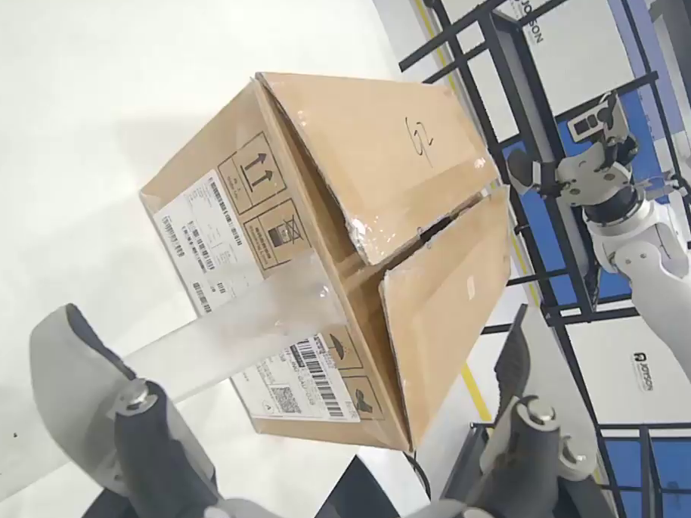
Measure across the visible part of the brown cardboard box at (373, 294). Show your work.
Real span ≈ 23.6 cm
Edges: (263, 73), (433, 415)
Apparent span = √((433 − 263)² + (415 − 73)²) = 382 px
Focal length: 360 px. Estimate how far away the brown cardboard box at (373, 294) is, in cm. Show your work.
Distance = focal length × real span ÷ apparent span = 360 × 23.6 ÷ 382 = 22.2 cm
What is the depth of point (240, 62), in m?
0.392
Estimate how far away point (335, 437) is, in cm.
27.2
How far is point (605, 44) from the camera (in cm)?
216.7
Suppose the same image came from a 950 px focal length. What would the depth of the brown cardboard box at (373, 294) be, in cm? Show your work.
Distance = focal length × real span ÷ apparent span = 950 × 23.6 ÷ 382 = 58.7 cm
